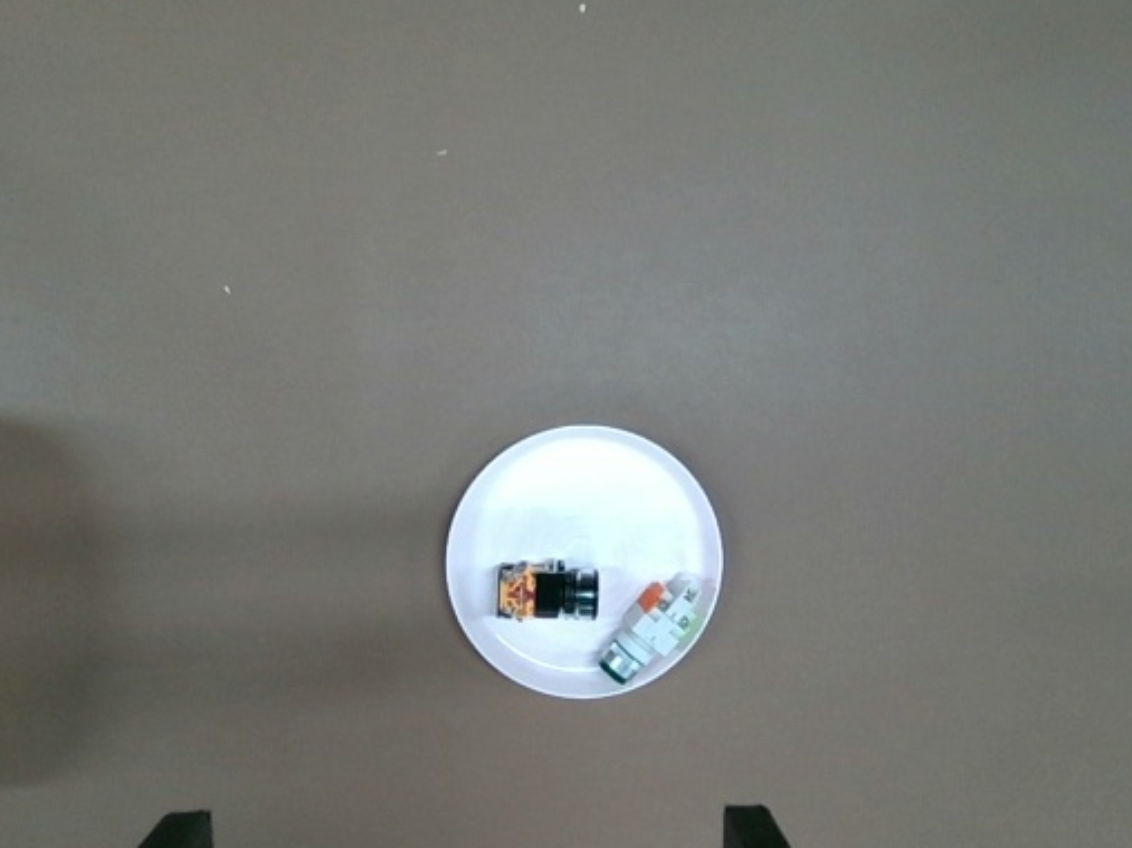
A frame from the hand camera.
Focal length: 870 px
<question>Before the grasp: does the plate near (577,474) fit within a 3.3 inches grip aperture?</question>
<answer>No</answer>
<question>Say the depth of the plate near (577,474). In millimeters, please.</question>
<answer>584 millimeters</answer>
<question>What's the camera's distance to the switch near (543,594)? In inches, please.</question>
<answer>22.2 inches</answer>
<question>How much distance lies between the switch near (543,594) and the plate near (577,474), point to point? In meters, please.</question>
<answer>0.085 meters</answer>
